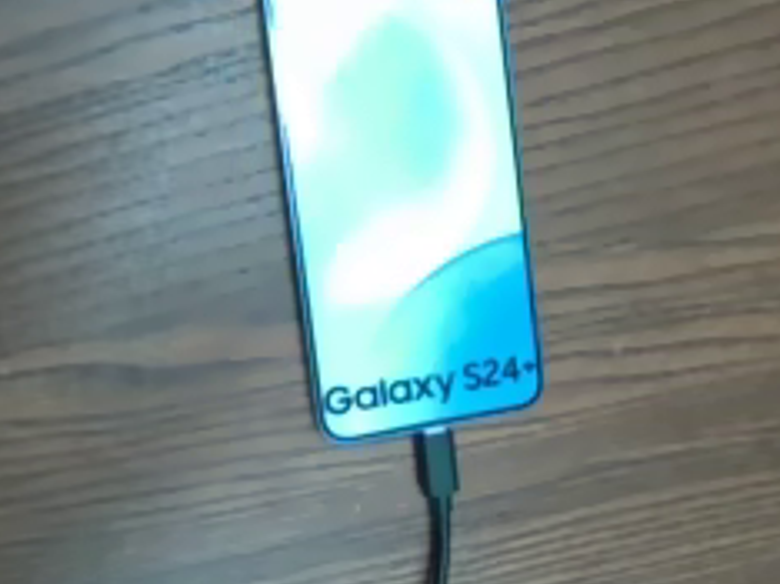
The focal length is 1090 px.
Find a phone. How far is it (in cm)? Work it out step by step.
Pixel: (385, 25)
Endpoints: (286, 187), (518, 161)
Size in the image = √((518 - 286)² + (187 - 161)²) = 233 px
Actual size ≈ 7.5 cm
Depth = focal length · actual size / size in the image = 1090 · 7.5 / 233 = 35.1 cm
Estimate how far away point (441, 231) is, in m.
0.341
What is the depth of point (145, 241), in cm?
32.4
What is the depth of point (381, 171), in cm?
33.5
